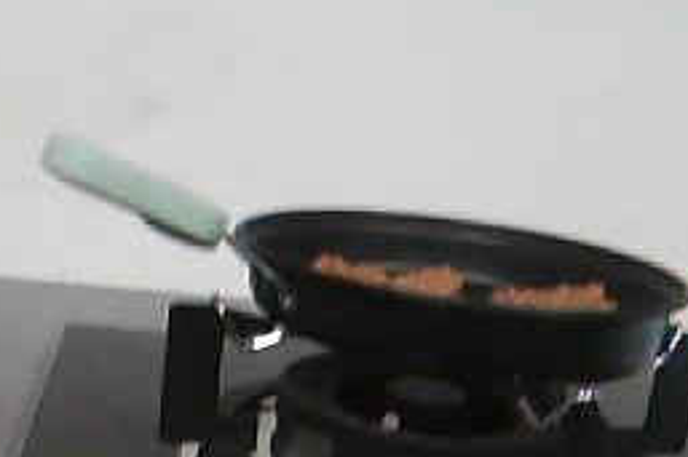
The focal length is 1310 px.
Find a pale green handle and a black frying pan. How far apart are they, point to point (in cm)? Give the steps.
Pale green handle: pixel (73, 159), depth ≈ 39.8 cm
Black frying pan: pixel (472, 332), depth ≈ 40.1 cm
Offset across the image ≈ 13.3 cm
Depth offset = 40.1 − 39.8 = 0.3 cm
Total distance = √(offset across the image² + depth offset²) = √(13.3² + 0.3²) = 13.3 cm
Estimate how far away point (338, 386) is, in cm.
46.7
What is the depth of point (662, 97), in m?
0.748
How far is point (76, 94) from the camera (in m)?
0.724
